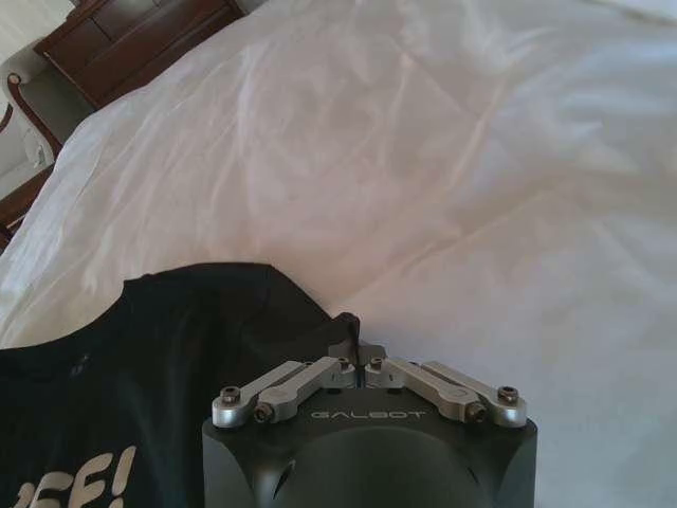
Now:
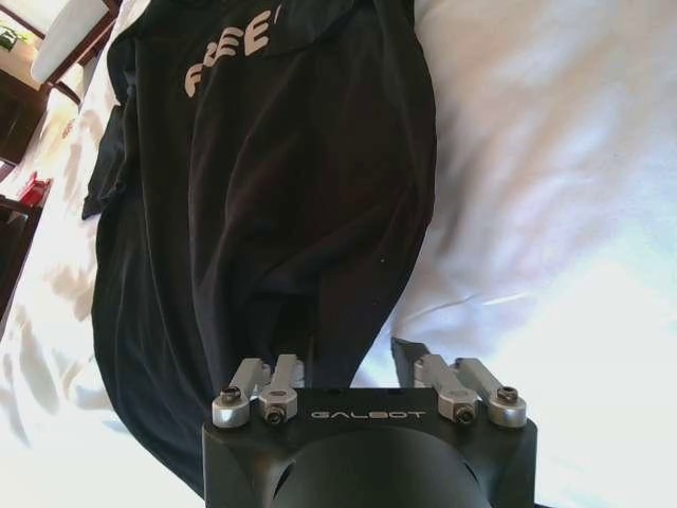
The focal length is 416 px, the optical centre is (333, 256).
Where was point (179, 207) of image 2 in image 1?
out of view
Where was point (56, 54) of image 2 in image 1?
out of view
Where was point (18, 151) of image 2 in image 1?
out of view
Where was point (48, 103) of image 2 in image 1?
out of view
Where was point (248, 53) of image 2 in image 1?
out of view
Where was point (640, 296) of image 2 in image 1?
out of view
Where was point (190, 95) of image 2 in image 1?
out of view
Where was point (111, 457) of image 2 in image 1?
out of view
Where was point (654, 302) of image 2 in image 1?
out of view
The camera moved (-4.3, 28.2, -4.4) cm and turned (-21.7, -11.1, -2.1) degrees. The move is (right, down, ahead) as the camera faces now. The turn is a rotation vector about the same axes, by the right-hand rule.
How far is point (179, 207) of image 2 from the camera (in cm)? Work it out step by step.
Same point in image 1: out of view, so can't triangulate
Depth by eye ≈ 38.0 cm
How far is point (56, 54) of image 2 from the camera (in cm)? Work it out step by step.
Same point in image 1: out of view, so can't triangulate
Depth by eye ≈ 311.3 cm
